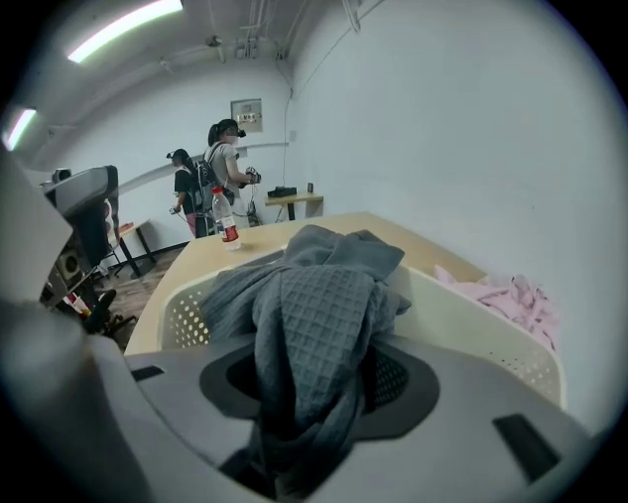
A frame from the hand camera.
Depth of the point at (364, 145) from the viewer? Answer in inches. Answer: 32 inches
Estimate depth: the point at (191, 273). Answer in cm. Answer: 42 centimetres
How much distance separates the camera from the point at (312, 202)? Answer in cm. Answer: 206 centimetres
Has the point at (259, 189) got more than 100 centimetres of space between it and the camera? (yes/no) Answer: yes
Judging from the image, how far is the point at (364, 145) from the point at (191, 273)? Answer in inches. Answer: 44 inches
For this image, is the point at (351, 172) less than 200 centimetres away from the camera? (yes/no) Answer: yes
